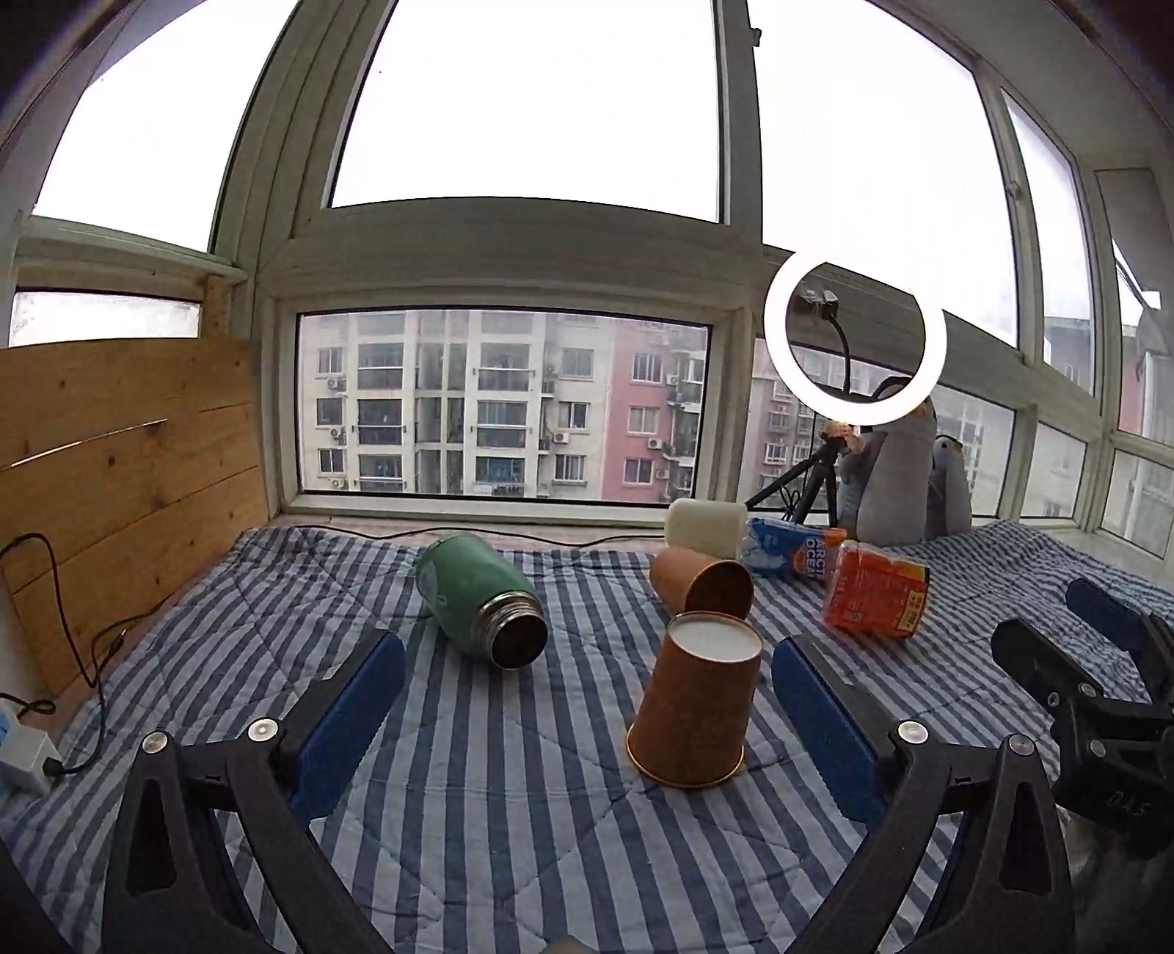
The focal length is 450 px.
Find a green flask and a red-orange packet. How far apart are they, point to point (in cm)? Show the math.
Green flask: at (486, 607), depth ≈ 29.8 cm
Red-orange packet: at (878, 591), depth ≈ 34.4 cm
Gap across the image ≈ 33.3 cm
Depth gap = 34.4 - 29.8 = 4.6 cm
Distance = √(gap across the image² + depth gap²) = √(33.3² + 4.6²) = 33.6 cm
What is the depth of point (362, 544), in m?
0.471
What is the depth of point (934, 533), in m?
0.665
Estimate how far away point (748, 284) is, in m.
0.568
